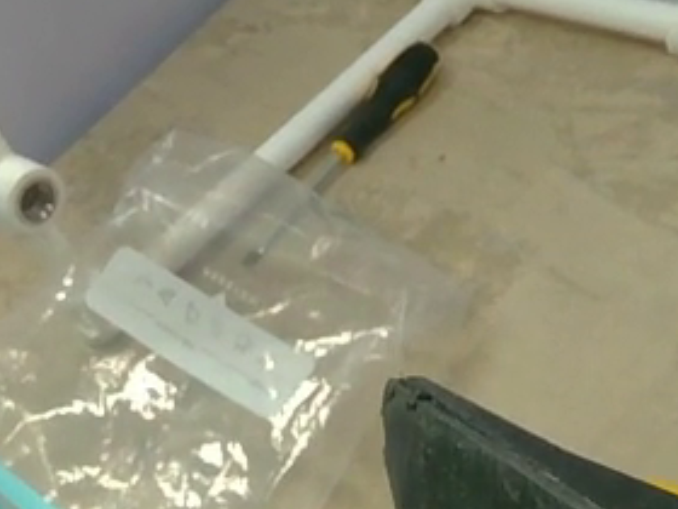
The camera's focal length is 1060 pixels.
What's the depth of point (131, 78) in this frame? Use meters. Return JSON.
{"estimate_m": 0.896}
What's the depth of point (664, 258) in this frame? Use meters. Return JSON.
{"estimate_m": 0.600}
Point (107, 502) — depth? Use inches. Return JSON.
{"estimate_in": 20.2}
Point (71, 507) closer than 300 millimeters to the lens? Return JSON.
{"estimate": false}
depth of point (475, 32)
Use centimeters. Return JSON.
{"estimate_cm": 77.8}
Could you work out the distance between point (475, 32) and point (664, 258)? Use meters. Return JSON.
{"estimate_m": 0.249}
